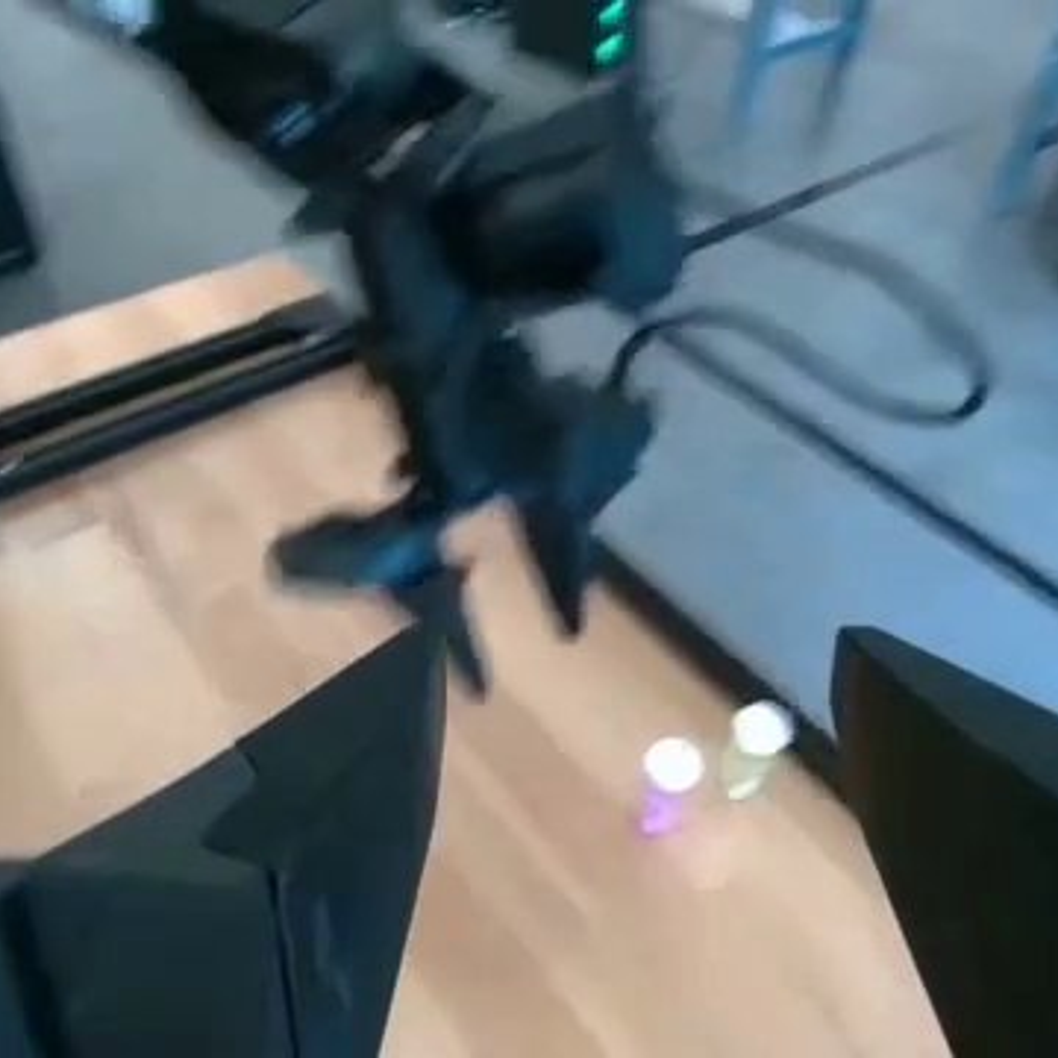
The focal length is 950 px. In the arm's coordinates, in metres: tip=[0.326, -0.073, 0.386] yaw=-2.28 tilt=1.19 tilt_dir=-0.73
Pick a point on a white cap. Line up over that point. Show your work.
White cap: pixel (674, 759)
Spot straight below the gripper: below the image
Error right in the image ~ 0.076 m
Error up in the image ~ 0.211 m
Image right, in the arm's axes = (cos(yaw), sin(yaw)) = (cos(-2.28), sin(-2.28)) = (-0.651, -0.759)
Image up, in the arm's axes = (-sin(yaw), cos(yaw)) = (0.759, -0.651)
Move = error right * image right + error up * image up = 0.076 * (-0.651, -0.759) + 0.211 * (0.759, -0.651) = (0.111, -0.195) m
Goal = tip + move = (0.326, -0.073) + (0.111, -0.195) = (0.437, -0.268) m
Distance to move = sqrt(0.111**2 + (-0.195)**2) = 0.224 m
Lined up before the move (within 0.02 m)? 0.224 >= 0.02, so no
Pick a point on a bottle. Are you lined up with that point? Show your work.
Bottle: pixel (759, 724)
Spot straight below the gripper: below the image
Error right in the image ~ 0.124 m
Error up in the image ~ 0.234 m
Image right, in the arm's axes = (cos(yaw), sin(yaw)) = (cos(-2.28), sin(-2.28)) = (-0.651, -0.759)
Image up, in the arm's axes = (-sin(yaw), cos(yaw)) = (0.759, -0.651)
Move = error right * image right + error up * image up = 0.124 * (-0.651, -0.759) + 0.234 * (0.759, -0.651) = (0.097, -0.246) m
Goal = tip + move = (0.326, -0.073) + (0.097, -0.246) = (0.423, -0.319) m
Distance to move = sqrt(0.097**2 + (-0.246)**2) = 0.264 m
Lined up (within 0.02 m)? 0.264 >= 0.02, so no
